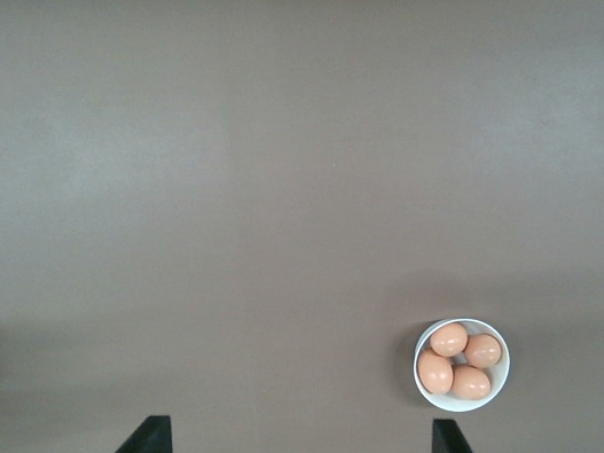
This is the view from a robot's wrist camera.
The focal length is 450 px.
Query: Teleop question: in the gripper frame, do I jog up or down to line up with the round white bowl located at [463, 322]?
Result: down
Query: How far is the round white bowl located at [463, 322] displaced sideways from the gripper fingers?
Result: right by 0.18 m
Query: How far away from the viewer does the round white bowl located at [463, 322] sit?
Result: about 0.55 m
